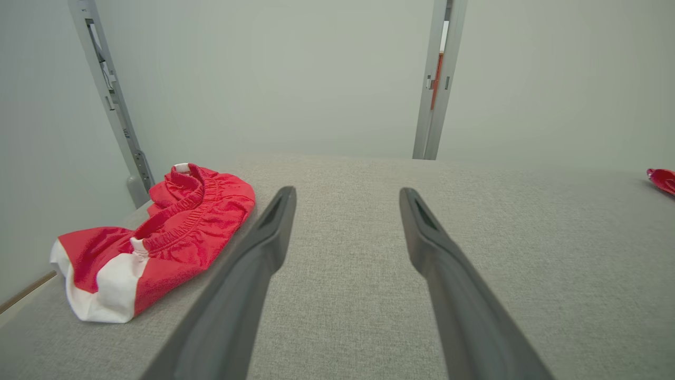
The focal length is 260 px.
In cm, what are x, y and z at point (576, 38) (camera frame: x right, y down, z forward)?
(63.0, -37.7, 64.2)

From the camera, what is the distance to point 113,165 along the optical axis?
0.67 meters

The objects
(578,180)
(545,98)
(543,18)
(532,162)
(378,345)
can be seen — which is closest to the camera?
(378,345)

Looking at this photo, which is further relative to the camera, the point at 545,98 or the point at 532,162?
the point at 532,162

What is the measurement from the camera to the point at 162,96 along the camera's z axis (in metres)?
0.84

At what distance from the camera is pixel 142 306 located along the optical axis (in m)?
0.22

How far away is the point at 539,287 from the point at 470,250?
2.76 inches

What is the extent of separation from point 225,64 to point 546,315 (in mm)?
901

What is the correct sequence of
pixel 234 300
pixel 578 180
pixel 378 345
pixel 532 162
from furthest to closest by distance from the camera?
pixel 532 162, pixel 578 180, pixel 378 345, pixel 234 300

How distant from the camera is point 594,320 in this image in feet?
0.71

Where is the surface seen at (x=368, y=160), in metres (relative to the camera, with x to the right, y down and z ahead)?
(0.064, -0.042, 0.519)

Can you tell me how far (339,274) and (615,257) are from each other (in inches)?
12.35

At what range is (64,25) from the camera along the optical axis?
0.51 m

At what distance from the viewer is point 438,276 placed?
0.07 metres

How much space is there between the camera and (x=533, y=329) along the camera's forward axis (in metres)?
0.21

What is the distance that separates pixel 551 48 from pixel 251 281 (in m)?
0.92

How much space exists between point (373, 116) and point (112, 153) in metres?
0.74

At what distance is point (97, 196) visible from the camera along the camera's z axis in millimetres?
636

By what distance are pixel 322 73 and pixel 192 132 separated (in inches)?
20.03

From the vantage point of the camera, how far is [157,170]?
38.99 inches

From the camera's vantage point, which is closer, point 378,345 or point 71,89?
point 378,345

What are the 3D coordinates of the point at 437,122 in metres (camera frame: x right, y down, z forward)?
(0.309, -0.182, 0.788)

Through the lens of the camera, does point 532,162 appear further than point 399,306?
Yes
